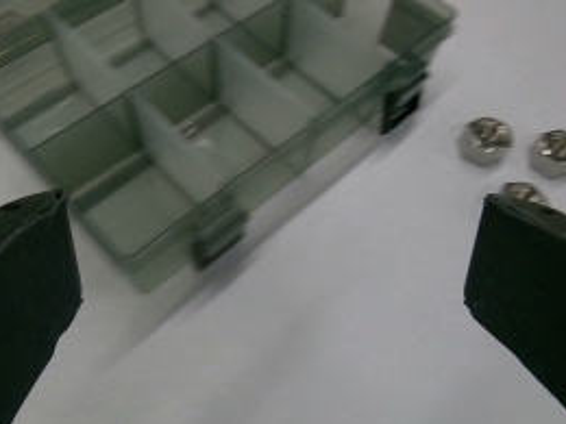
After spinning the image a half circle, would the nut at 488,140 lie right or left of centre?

left

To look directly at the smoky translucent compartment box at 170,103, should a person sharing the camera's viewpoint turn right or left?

left

